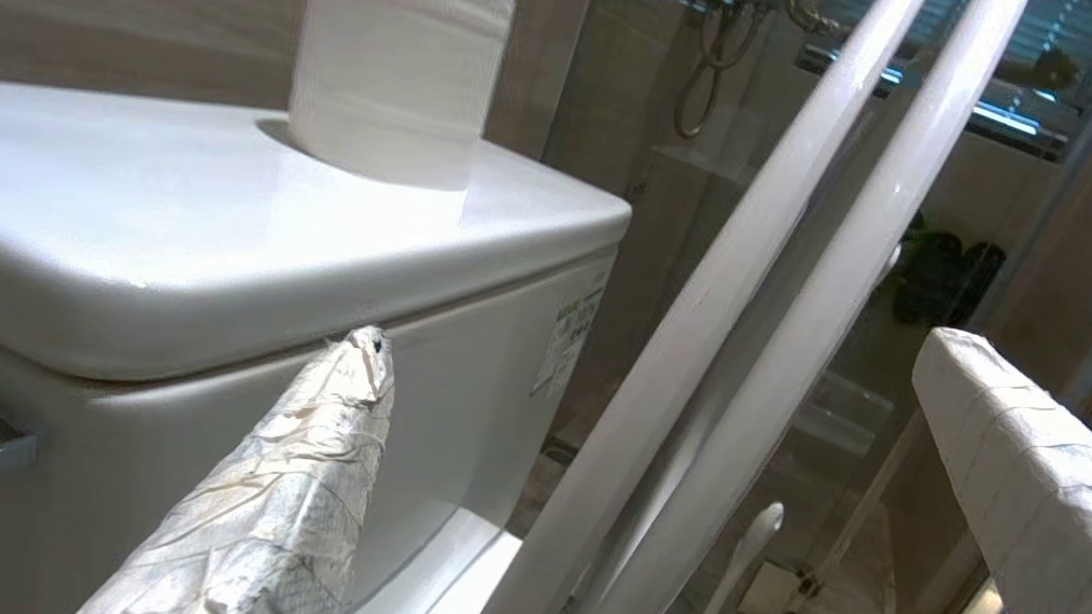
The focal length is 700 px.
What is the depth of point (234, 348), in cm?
18.7
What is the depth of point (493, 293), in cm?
34.7
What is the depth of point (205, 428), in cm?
18.7
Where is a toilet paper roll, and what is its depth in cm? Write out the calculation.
Location: (400, 53)
Opposite edges: (298, 56), (491, 91)
Span in the image = √((491 − 298)² + (91 − 56)²) = 196 px
Real span ≈ 8.7 cm
Depth = focal length × real span ÷ span in the image = 700 × 8.7 ÷ 196 = 31.1 cm
